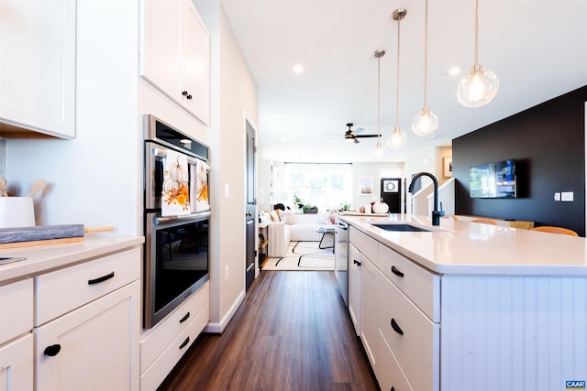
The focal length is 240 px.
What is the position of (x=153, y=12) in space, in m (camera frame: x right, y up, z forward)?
(-0.72, 0.94, 1.21)

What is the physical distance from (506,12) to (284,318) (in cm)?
314

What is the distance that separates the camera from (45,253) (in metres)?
0.76

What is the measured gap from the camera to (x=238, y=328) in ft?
6.39

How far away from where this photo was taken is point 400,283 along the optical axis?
0.96 meters

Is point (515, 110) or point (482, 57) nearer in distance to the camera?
point (482, 57)

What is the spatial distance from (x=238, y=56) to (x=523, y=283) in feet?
8.78

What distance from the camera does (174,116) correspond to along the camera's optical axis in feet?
4.67

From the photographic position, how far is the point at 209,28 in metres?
1.88

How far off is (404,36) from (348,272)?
7.41 ft

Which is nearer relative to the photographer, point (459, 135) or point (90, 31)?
point (90, 31)

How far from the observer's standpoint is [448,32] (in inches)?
84.3

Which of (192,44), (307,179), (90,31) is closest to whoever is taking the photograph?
(90,31)

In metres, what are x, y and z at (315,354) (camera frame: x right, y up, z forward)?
(0.15, -1.10, 1.63)

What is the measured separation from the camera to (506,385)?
67cm

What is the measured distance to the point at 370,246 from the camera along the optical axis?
1451 millimetres

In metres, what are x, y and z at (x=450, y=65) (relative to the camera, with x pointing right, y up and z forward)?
(1.78, 1.48, 2.68)

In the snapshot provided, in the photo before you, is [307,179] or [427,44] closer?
[427,44]

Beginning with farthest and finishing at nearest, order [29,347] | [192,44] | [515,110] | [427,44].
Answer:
[515,110], [427,44], [192,44], [29,347]

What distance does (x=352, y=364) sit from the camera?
152cm

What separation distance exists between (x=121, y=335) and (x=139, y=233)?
42 centimetres

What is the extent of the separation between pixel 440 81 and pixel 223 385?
12.6 feet

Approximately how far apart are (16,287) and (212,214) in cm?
125
